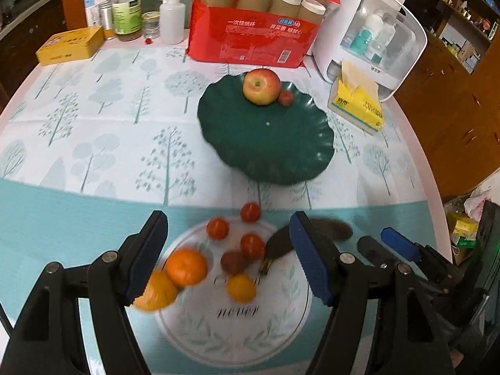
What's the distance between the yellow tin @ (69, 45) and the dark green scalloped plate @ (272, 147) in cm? The yellow tin @ (69, 45) and the dark green scalloped plate @ (272, 147) sit about 52.8 cm from each other.
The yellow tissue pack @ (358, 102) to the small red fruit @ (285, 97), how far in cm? Between the yellow tissue pack @ (358, 102) and the small red fruit @ (285, 97), the distance is 17.3 cm.
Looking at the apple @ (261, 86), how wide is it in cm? From the image, the width of the apple @ (261, 86) is estimated at 6.9 cm.
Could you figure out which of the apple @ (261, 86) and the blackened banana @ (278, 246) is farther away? For the apple @ (261, 86) versus the blackened banana @ (278, 246), the deeper object is the apple.
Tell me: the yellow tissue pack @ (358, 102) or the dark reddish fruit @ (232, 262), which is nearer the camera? Comparing how far the yellow tissue pack @ (358, 102) and the dark reddish fruit @ (232, 262) are from the camera, the nearer is the dark reddish fruit.
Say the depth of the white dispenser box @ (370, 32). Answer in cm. The camera is separated from the white dispenser box @ (370, 32) by 39.9 cm.
